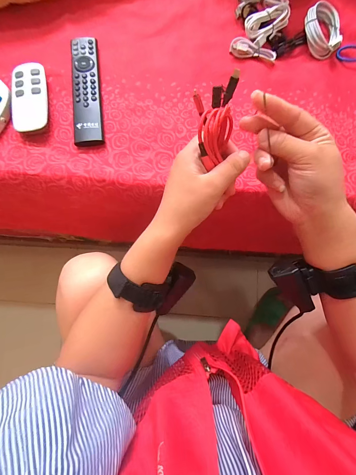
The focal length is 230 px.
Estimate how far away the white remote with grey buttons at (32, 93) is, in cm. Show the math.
Opposite edges: (28, 62), (30, 132)
True size across the line of sight ≈ 10.3 cm
Size in the image = √((30 − 28)² + (132 − 62)²) = 70 px
Distance from the camera = focal length × true size / size in the image = 230 × 10.3 / 70 = 33.8 cm
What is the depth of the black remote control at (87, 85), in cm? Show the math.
Opposite edges: (81, 37), (89, 146)
True size across the line of sight ≈ 16.3 cm
Size in the image = √((89 − 81)² + (146 − 37)²) = 109 px
Distance from the camera = focal length × true size / size in the image = 230 × 16.3 / 109 = 34.4 cm
